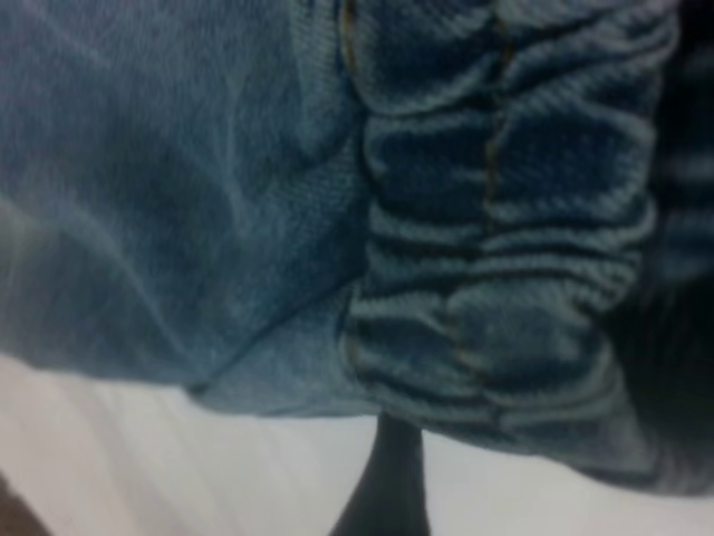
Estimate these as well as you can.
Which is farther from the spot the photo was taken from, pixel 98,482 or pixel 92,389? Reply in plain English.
Pixel 98,482, it's more distant.
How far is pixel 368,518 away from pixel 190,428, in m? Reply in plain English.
That's roughly 0.26 meters.
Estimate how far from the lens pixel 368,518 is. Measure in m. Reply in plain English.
It's 0.09 meters away.
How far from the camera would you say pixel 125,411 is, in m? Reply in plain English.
It's 0.38 meters away.
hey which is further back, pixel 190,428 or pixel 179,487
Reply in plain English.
Pixel 179,487 is the more distant one.
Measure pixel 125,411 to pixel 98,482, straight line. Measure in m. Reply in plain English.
Estimated: 0.17 meters.
